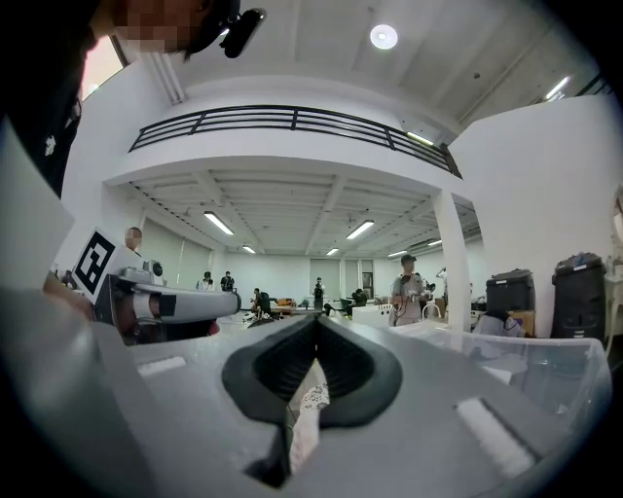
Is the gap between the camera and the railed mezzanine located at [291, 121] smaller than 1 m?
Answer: No
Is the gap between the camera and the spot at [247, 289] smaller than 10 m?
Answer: Yes
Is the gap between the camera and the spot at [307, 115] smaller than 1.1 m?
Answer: No
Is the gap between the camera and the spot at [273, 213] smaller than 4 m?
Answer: Yes
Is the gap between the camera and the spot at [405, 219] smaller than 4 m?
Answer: Yes
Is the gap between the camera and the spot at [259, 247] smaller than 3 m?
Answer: No
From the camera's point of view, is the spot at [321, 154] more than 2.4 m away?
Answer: No
